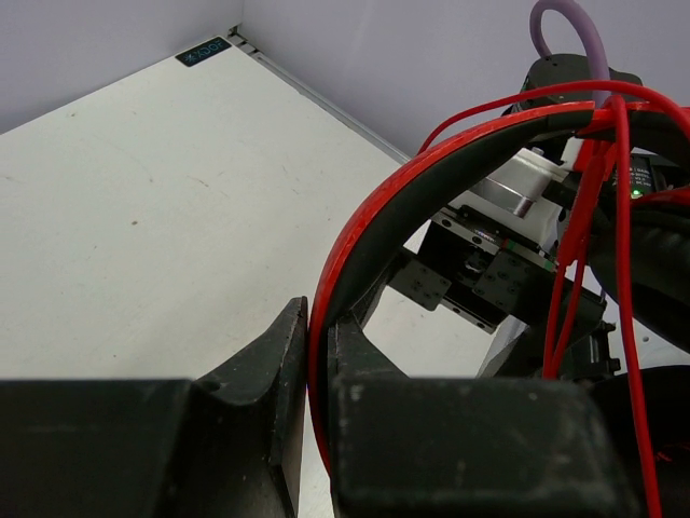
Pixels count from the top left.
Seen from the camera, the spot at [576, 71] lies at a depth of 9.5 in.
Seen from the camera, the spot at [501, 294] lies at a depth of 10.1 in.
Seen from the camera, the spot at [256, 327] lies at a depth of 20.6 in.
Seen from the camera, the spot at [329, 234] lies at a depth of 24.5 in.
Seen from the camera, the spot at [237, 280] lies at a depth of 21.5 in.
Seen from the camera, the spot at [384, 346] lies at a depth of 22.0 in.
